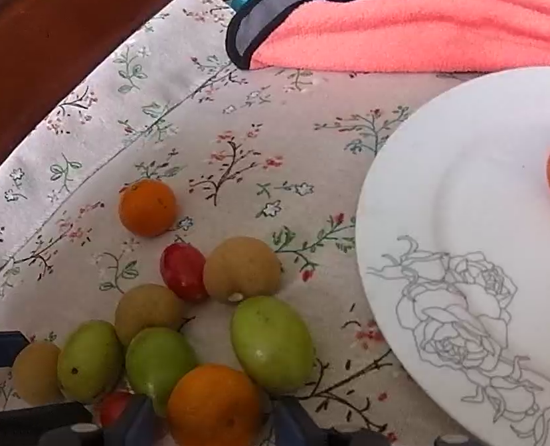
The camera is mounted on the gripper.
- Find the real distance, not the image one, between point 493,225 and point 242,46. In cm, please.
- About 23.6 centimeters
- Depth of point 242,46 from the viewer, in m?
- About 0.350 meters
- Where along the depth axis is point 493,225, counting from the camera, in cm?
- About 18.6 centimeters
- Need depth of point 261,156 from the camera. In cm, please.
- About 26.3 centimeters
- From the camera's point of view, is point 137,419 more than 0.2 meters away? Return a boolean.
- False
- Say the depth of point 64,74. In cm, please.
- About 33.1 centimeters
